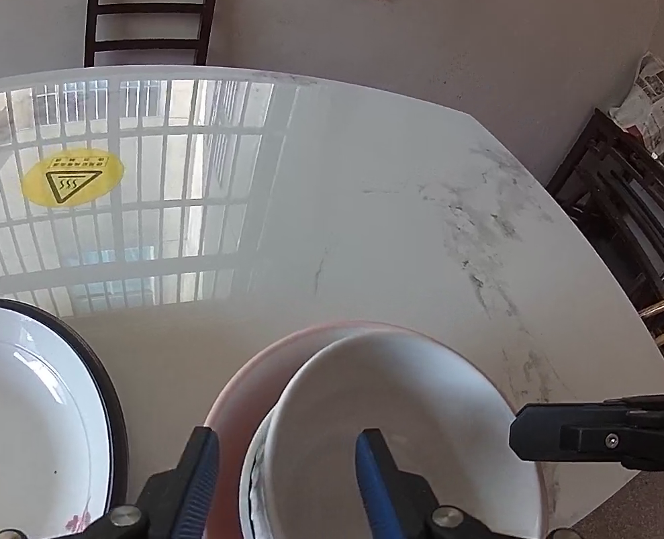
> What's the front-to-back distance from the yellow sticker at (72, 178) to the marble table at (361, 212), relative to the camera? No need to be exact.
0.08 metres.
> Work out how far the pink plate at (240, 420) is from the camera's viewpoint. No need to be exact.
0.14 metres.
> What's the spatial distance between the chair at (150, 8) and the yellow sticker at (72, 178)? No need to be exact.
0.86 metres.
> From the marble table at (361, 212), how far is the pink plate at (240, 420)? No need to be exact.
0.28 metres.
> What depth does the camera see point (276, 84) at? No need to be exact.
0.58 metres.
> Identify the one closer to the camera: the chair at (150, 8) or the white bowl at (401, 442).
The white bowl.
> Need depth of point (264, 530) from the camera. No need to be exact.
0.10 metres.
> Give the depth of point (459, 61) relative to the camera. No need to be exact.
1.38 metres.
